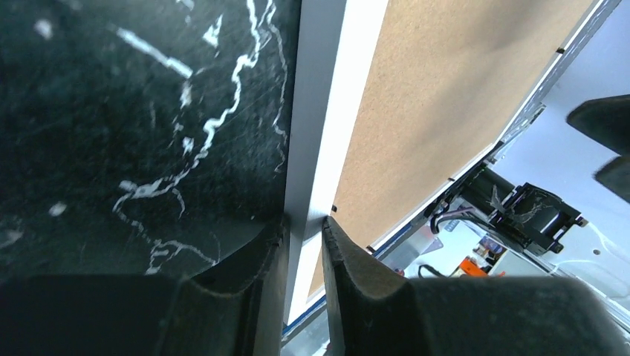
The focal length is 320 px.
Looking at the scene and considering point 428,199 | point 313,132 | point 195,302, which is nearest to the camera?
point 195,302

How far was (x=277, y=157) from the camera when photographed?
0.382 ft

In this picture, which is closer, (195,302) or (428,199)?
(195,302)

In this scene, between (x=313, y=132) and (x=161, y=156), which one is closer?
(x=161, y=156)

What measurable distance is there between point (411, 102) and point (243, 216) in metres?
0.104

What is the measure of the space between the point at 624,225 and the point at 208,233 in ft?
2.693

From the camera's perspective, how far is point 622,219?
0.615 m

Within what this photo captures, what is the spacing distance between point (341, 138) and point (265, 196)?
38 millimetres

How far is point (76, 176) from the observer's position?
0.224 feet

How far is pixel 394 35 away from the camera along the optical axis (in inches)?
4.52

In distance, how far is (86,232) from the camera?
0.260 ft

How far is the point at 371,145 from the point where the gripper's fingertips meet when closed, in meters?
0.052

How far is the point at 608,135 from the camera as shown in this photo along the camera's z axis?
0.518 feet

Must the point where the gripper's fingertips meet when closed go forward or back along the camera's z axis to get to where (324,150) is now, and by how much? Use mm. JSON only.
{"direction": "back", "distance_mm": 38}

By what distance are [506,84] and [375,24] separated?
0.906ft

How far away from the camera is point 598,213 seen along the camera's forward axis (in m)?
0.642

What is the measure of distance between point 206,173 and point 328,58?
0.048m

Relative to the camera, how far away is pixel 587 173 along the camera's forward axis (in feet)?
2.063

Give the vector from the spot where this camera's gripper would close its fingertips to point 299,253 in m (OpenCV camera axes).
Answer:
(-0.002, 0.018, 0.010)

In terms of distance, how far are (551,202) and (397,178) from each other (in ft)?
1.061

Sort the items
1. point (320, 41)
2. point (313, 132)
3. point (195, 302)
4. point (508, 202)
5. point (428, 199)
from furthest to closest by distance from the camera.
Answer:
point (508, 202), point (428, 199), point (313, 132), point (320, 41), point (195, 302)

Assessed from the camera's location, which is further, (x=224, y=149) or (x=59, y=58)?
(x=224, y=149)

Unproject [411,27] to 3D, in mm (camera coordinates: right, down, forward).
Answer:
(38, -57, 119)

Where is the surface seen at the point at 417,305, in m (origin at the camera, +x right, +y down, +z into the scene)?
(0.011, 0.013, 0.032)

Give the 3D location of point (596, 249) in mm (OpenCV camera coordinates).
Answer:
(360, 86, 397)

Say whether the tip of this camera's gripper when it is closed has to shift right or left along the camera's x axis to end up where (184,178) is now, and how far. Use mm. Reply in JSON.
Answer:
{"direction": "left", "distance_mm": 33}

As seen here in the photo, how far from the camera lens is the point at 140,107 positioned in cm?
6.8
